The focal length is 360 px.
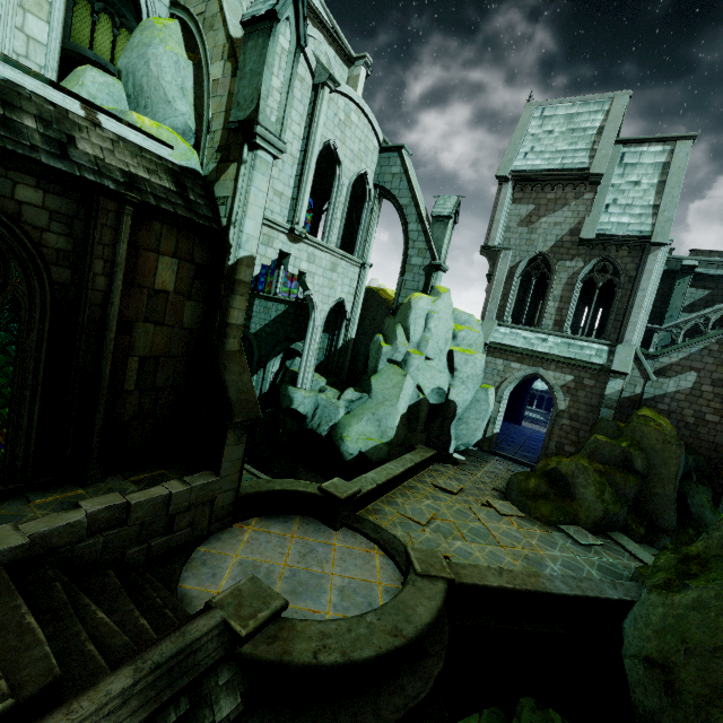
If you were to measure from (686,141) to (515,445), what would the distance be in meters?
19.0

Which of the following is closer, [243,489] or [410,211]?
[243,489]

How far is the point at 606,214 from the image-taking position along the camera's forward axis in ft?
63.0

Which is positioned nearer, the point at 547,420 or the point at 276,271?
the point at 276,271

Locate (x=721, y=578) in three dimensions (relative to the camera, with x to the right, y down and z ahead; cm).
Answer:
(703, 425, 707)

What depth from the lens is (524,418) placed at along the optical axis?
42625mm

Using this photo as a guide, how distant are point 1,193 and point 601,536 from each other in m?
18.7

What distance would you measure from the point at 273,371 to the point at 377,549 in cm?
1629

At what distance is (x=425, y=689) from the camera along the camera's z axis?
6113mm

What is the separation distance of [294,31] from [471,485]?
53.5ft

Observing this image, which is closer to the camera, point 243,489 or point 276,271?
point 243,489

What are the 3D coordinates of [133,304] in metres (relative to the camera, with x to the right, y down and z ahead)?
(-4.78, -1.20, 7.59)

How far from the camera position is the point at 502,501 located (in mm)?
14734

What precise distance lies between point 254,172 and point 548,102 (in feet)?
74.5

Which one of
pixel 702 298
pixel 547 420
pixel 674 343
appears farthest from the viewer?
pixel 547 420

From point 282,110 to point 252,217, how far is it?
265 cm

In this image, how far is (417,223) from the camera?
61.3 ft

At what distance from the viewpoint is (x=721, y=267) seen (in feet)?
61.9

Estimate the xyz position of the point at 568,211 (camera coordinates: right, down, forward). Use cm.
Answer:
(1143, -826, 1994)

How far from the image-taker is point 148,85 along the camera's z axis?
923 centimetres

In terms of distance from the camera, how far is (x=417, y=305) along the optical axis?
55.8ft

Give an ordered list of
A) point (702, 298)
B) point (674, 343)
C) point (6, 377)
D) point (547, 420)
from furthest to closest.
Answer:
point (547, 420) > point (702, 298) > point (674, 343) > point (6, 377)

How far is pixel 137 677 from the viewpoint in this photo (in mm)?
4402
